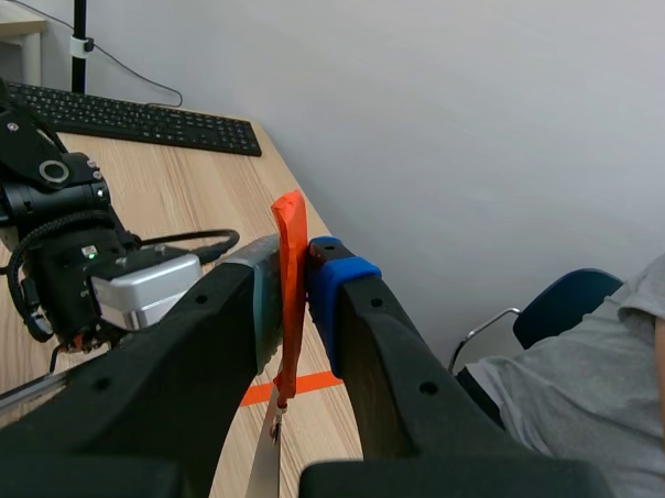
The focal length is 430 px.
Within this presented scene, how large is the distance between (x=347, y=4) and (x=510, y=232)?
1.869 feet

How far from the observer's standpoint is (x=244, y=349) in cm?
10.2

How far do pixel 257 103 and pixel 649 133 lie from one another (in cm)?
77.0

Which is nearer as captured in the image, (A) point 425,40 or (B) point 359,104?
(A) point 425,40

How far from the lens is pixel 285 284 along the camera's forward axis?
117 mm

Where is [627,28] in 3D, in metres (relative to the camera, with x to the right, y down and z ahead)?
(0.493, -0.371, 0.695)

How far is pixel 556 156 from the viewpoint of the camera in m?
0.823

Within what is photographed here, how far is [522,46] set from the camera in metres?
0.749

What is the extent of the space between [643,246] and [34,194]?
101.8 centimetres

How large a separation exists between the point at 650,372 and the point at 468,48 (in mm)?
611

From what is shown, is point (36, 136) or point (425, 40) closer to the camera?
point (36, 136)

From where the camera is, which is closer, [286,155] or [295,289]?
[295,289]

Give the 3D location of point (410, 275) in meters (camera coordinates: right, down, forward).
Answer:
(0.189, 0.064, 1.052)

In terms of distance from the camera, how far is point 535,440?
0.675 m

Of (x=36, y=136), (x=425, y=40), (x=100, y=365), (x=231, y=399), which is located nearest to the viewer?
(x=100, y=365)

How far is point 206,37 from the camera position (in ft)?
2.938

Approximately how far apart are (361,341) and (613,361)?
717 millimetres

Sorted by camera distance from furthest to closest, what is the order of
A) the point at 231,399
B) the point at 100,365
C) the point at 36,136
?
1. the point at 36,136
2. the point at 231,399
3. the point at 100,365

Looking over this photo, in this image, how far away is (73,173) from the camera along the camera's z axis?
0.940ft

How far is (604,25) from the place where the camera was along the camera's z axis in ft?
2.301

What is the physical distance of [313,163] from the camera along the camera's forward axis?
0.972 meters

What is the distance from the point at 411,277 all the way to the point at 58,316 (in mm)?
869

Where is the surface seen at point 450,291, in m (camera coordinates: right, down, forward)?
(0.287, 0.104, 1.041)
